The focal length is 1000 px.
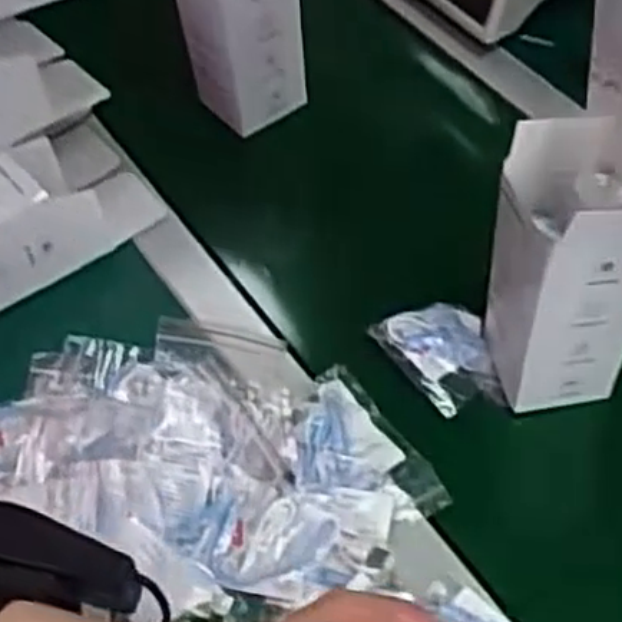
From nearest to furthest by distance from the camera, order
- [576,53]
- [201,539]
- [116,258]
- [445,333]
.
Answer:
1. [201,539]
2. [445,333]
3. [116,258]
4. [576,53]

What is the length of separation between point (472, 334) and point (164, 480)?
23.7 cm

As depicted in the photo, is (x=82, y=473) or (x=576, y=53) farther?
(x=576, y=53)

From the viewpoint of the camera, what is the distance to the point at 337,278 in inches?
37.73

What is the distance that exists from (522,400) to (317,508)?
0.521ft

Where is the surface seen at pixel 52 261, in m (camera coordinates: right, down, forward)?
(-0.196, -0.038, 0.772)

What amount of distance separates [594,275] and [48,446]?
36.7cm

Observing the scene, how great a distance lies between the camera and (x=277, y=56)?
84.4 cm

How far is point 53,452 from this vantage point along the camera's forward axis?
0.666 meters

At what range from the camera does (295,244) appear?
96.4 cm

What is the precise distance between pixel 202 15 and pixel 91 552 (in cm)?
52.6

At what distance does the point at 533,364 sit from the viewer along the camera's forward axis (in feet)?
2.151

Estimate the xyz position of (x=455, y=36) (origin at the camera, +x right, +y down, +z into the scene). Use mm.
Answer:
(134, -255, 919)

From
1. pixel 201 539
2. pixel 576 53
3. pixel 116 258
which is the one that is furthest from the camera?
pixel 576 53

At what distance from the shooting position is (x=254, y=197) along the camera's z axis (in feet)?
3.176

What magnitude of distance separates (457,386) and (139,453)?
220 millimetres

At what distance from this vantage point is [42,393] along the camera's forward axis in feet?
2.309

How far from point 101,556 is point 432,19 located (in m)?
0.679

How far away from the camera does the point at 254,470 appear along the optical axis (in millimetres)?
665

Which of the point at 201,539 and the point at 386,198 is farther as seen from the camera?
the point at 386,198

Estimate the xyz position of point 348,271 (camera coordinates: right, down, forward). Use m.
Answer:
(0.036, -0.038, 0.956)

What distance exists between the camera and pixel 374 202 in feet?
3.043

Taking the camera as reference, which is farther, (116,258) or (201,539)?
(116,258)
